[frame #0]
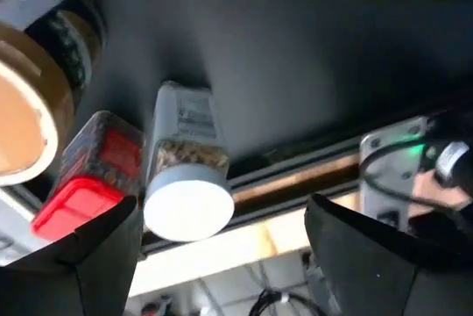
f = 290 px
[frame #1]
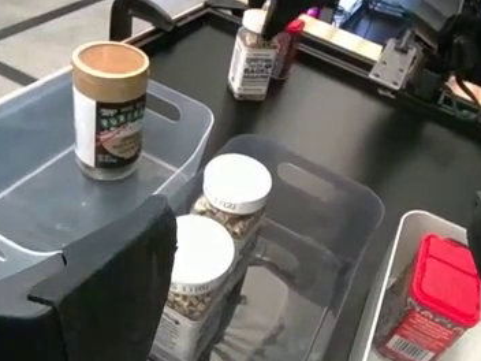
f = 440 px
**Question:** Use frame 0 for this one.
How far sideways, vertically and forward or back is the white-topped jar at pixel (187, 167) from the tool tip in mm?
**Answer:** left by 15 mm, up by 0 mm, forward by 48 mm

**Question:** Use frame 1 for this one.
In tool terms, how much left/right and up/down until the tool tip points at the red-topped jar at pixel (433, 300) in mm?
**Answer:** right by 94 mm, down by 149 mm

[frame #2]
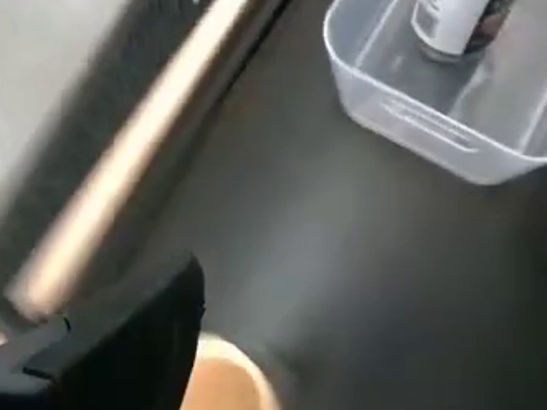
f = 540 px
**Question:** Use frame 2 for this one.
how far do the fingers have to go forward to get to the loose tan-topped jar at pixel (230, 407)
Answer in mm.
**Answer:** 77 mm

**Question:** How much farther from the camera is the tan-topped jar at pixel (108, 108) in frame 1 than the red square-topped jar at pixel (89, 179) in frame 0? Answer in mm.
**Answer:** 185 mm

